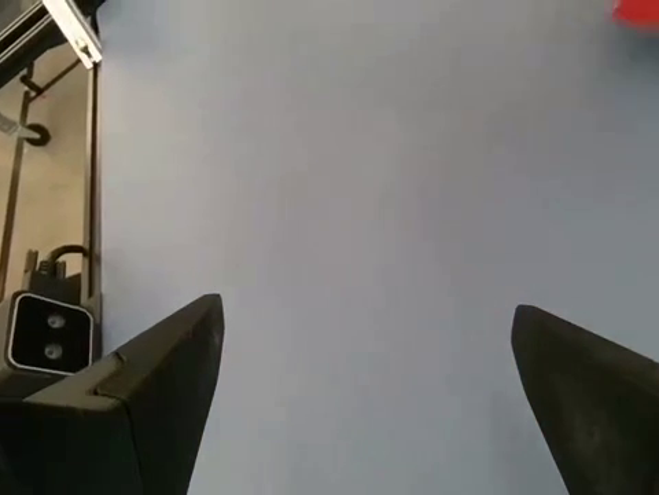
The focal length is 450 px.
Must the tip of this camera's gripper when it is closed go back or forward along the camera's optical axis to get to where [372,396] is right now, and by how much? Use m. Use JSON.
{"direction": "forward", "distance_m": 0.063}

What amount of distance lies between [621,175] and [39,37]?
1.904ft

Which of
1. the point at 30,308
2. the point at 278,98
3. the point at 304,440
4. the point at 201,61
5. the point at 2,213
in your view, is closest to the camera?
the point at 304,440

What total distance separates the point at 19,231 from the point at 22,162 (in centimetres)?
48.4

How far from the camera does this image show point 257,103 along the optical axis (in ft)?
0.947

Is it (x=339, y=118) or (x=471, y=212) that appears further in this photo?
(x=339, y=118)

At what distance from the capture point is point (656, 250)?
0.482ft

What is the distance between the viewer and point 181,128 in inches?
12.50

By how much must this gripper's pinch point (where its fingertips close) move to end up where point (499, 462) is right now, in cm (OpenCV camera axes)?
(4.3, 5.0, 3.3)

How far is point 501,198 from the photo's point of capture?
0.182m

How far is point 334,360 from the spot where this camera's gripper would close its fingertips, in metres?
0.083

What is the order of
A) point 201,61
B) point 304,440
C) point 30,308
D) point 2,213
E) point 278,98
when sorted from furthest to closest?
point 2,213
point 201,61
point 278,98
point 30,308
point 304,440

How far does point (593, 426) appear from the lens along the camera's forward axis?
0.259 feet

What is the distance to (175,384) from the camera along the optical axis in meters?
0.076

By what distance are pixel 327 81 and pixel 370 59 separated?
0.091 ft

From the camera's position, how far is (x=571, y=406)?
8.5 centimetres

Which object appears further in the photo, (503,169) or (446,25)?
(446,25)

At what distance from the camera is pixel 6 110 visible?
2574 mm

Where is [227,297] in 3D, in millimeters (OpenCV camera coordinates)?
(-52, 26, 230)

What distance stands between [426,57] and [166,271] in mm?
188

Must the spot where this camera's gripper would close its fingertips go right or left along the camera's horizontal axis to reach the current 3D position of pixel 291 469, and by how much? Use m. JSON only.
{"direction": "left", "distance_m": 0.026}

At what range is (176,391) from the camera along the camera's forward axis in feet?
0.253

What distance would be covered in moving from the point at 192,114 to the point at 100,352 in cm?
17.1

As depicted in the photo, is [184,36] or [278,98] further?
[184,36]

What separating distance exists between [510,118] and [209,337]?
166 mm

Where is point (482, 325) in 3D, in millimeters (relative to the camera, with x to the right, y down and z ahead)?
(57, 29, 164)

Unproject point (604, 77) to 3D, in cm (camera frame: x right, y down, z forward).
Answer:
(11.4, -7.0, 18.3)
